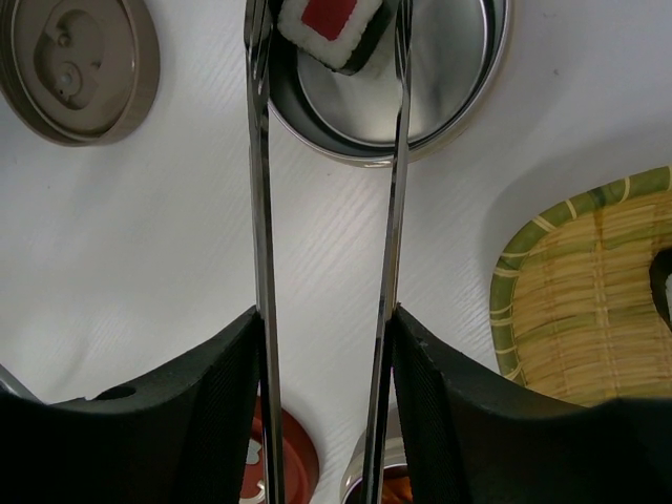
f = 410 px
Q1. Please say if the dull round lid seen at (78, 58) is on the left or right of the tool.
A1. Left!

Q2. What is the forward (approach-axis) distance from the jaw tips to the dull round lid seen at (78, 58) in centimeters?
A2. It's 19.0 cm.

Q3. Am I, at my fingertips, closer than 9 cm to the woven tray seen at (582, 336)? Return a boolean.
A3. false

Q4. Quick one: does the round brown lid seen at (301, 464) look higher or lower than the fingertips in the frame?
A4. In the frame, the round brown lid seen at (301, 464) appears lower than the fingertips.

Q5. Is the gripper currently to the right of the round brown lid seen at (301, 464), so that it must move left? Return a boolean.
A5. true

